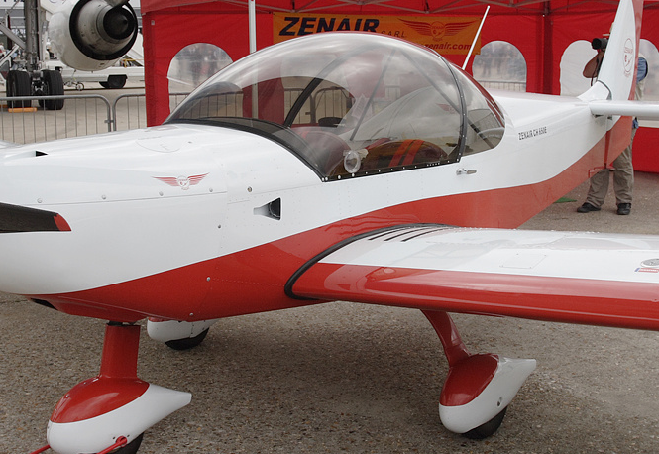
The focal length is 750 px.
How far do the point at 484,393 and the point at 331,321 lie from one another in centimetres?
150

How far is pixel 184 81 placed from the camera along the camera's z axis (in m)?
8.09

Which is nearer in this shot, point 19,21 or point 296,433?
point 296,433

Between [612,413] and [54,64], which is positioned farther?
[54,64]

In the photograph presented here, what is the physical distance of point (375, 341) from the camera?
4046mm

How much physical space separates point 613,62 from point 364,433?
13.2ft

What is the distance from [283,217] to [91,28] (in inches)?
391

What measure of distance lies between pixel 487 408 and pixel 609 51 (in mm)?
3881

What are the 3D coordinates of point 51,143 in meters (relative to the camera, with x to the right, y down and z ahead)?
(-0.98, -0.29, 2.60)

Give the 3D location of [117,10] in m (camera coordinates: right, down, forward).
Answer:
(-3.33, -3.40, 11.62)

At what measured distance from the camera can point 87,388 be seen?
276 centimetres

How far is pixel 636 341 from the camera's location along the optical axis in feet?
13.6

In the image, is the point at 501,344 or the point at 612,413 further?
the point at 501,344

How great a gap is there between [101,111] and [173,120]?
40.0 ft

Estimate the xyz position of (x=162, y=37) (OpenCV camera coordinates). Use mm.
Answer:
(-1778, -2013, 7874)

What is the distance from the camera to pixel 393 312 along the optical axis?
450 centimetres

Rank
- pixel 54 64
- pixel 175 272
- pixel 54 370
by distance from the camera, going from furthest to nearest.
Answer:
pixel 54 64 > pixel 54 370 > pixel 175 272

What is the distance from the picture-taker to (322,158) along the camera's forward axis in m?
2.94

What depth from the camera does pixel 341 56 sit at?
10.8ft

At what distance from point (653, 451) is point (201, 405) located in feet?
5.95

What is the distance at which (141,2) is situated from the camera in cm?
779

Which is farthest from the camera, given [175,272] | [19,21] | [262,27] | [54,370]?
[19,21]

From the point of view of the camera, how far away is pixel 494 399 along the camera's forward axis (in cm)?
300
